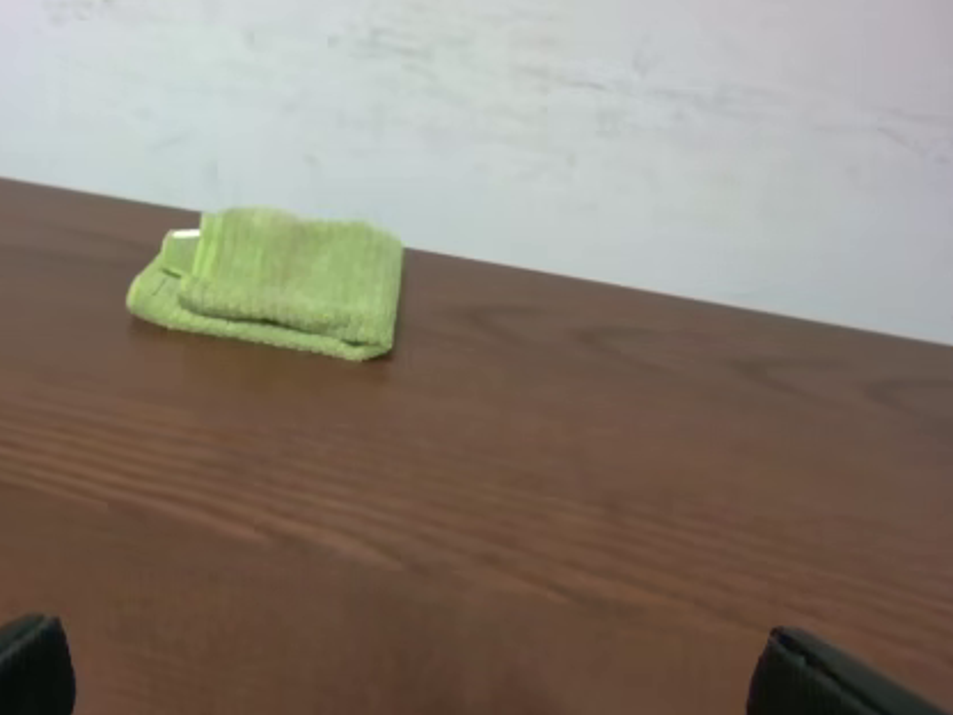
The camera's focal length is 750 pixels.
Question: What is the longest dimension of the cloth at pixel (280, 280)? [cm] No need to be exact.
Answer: Around 16 cm long.

